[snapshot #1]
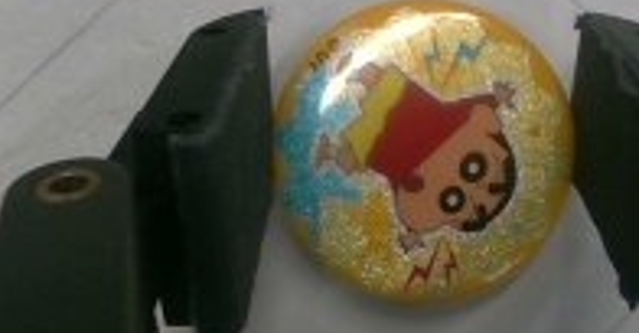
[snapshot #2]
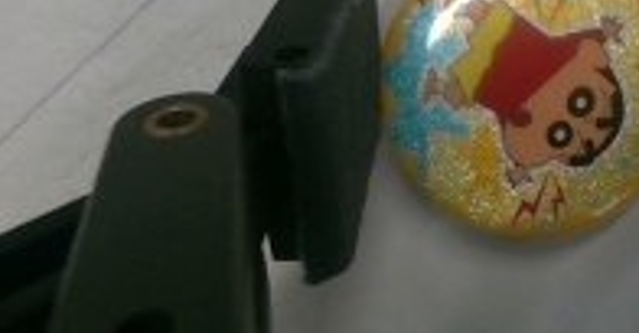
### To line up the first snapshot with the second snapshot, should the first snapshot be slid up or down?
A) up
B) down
A)

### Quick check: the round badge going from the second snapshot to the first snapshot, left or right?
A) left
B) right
A)

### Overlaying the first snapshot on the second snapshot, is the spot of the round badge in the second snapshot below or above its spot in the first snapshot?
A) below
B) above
B)

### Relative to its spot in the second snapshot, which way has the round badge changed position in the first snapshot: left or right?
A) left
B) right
A)

